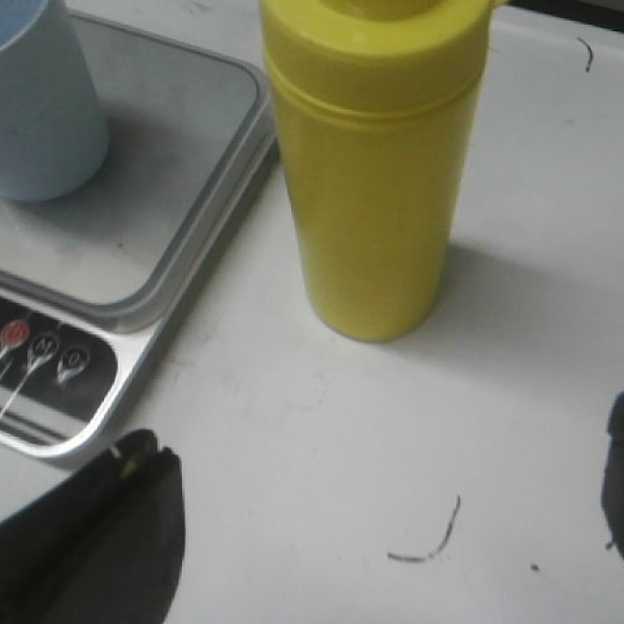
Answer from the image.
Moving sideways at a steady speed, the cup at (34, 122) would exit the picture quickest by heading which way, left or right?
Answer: left
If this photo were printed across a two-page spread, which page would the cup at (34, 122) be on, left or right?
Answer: left
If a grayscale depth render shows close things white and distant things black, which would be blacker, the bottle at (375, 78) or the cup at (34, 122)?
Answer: the cup
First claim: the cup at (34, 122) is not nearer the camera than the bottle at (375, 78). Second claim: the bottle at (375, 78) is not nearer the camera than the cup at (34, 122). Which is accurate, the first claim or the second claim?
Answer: the first claim
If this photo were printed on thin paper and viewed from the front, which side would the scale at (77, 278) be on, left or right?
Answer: left
